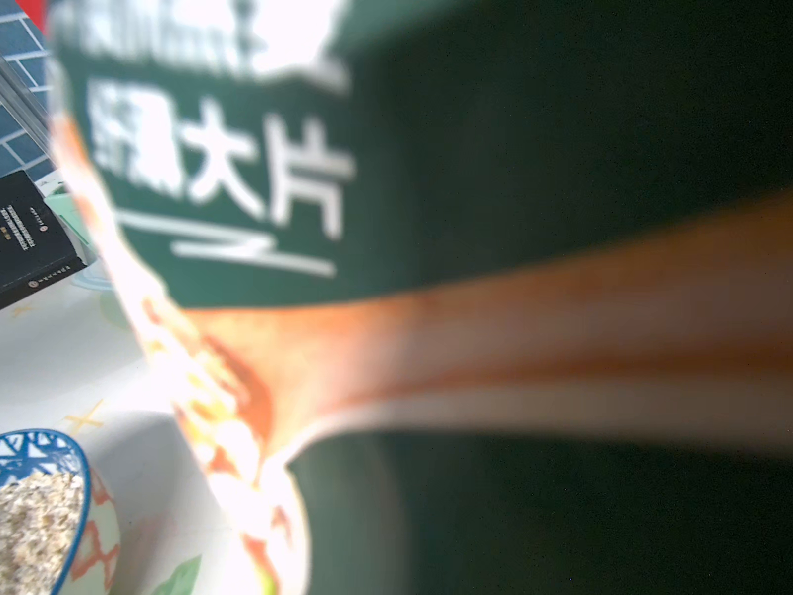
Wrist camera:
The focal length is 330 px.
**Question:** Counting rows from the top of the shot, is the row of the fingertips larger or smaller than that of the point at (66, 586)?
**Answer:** The row number is smaller for the fingertips.

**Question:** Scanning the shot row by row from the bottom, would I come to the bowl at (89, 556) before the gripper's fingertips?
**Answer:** Yes.

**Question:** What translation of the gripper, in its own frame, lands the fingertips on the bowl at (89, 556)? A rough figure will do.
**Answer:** Move 12 cm left, 4 cm down and 1 cm forward.

